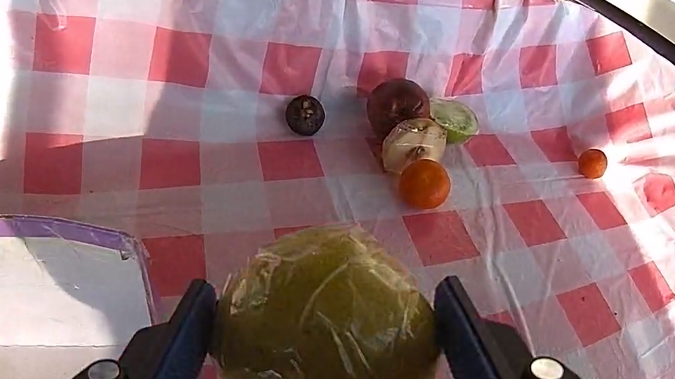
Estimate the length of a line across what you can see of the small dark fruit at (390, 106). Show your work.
Actual span: about 6.3 cm
Edges: (368, 117), (424, 91)
Span in the image = sqrt((424 - 368)^2 + (117 - 91)^2) = 62 px
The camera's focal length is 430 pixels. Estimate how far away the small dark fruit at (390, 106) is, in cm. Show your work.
Depth = focal length * actual span / span in the image = 430 * 6.3 / 62 = 43.7 cm
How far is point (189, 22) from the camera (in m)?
0.36
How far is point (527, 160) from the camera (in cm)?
47.4
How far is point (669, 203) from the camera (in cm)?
41.4
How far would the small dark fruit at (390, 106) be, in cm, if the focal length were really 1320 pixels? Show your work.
Depth = focal length * actual span / span in the image = 1320 * 6.3 / 62 = 134.1 cm
